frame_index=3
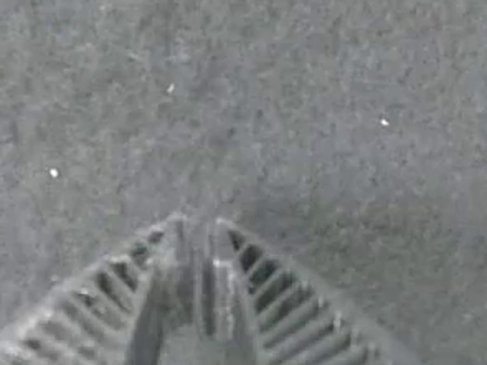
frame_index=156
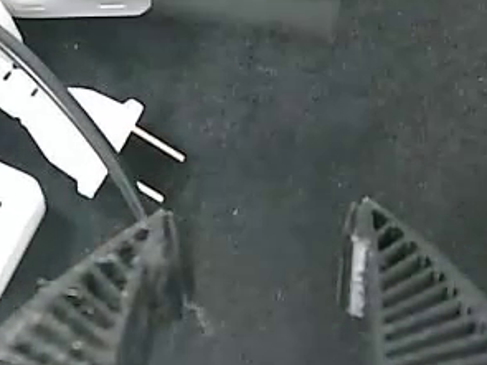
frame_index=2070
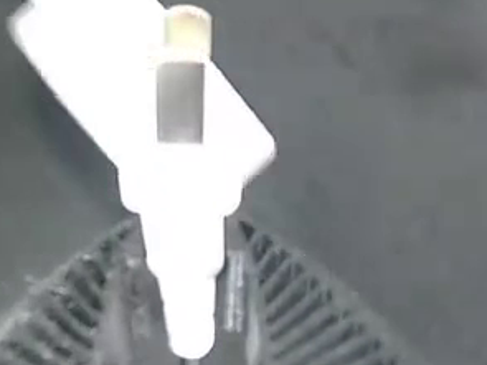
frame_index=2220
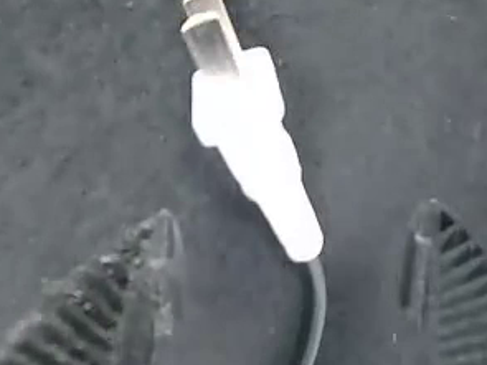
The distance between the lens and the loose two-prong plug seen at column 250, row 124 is 124 millimeters.
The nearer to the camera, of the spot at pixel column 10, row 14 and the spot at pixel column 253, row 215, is the spot at pixel column 10, row 14.
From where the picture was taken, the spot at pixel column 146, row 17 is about 130 millimeters away.
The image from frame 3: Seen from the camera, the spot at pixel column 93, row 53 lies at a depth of 134 millimeters.
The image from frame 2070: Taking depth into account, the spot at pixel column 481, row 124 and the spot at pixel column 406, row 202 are 30 millimeters apart.
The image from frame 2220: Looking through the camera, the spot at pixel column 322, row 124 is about 144 millimeters away.
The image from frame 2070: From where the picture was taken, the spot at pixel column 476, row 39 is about 202 millimeters away.
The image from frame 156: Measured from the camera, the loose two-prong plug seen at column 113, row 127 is 177 millimeters away.
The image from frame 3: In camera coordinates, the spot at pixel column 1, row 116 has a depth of 134 millimeters.
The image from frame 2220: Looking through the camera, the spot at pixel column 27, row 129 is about 133 millimeters away.
